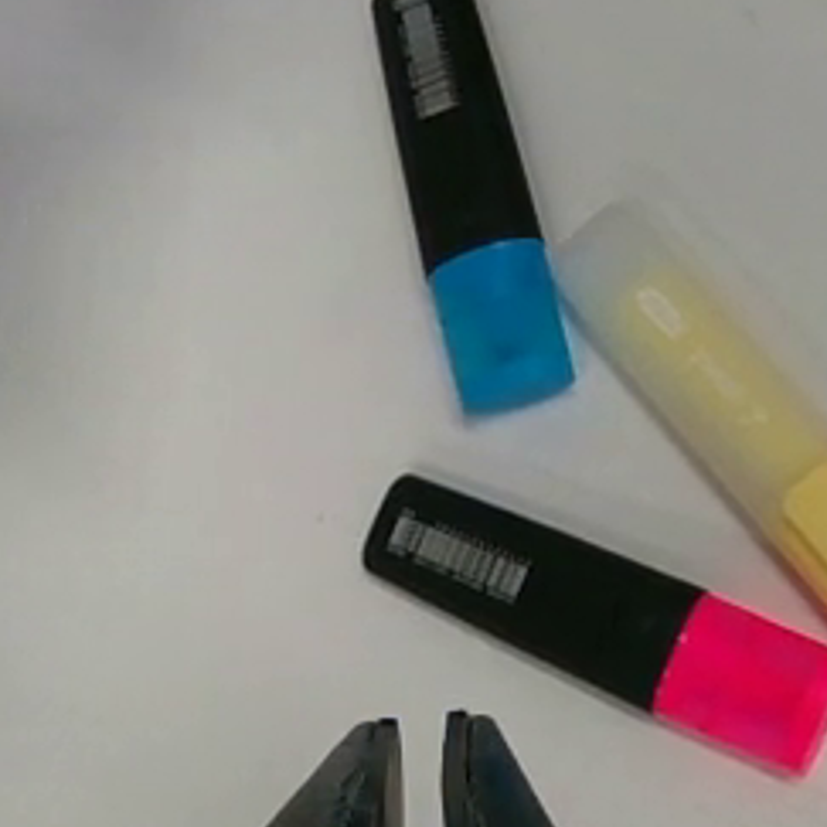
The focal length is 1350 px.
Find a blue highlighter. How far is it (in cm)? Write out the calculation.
Pixel: (474, 209)
Opposite edges: (414, 202), (527, 173)
Span in pixels = √((527 - 414)² + (202 - 173)²) = 117 px
Physical span ≈ 2.6 cm
Depth = focal length × physical span / span in pixels = 1350 × 2.6 / 117 = 30.0 cm
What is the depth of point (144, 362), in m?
0.332
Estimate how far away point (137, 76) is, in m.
0.342
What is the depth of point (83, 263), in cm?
34.1
